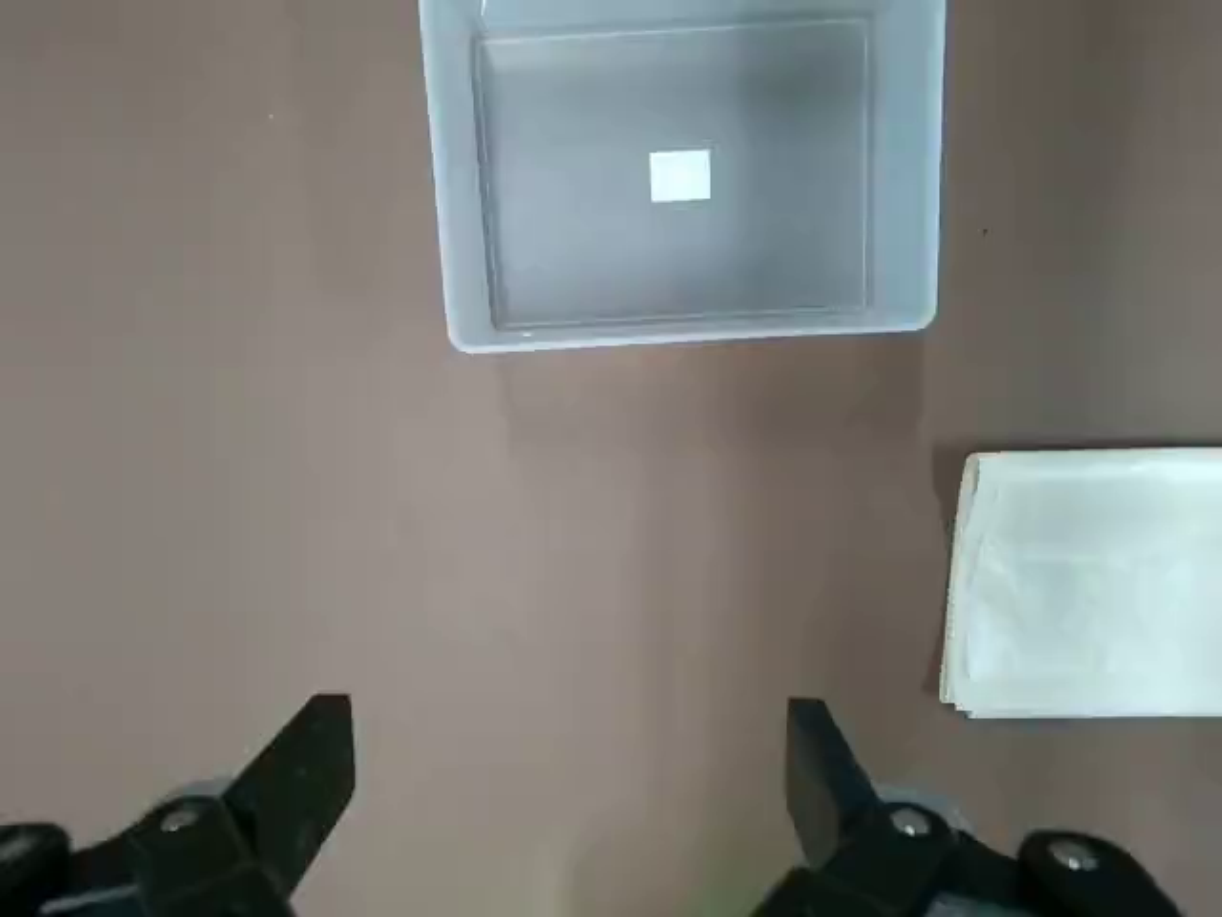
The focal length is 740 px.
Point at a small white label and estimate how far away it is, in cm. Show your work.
Location: (680, 176)
Opposite edges: (652, 175), (709, 175)
Size in pixels = 709 - 652 = 57 px
Actual size ≈ 4.4 cm
Distance from the camera = focal length × actual size / size in pixels = 740 × 4.4 / 57 = 57.1 cm
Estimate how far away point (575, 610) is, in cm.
62.4
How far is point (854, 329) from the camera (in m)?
0.486
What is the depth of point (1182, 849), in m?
0.657
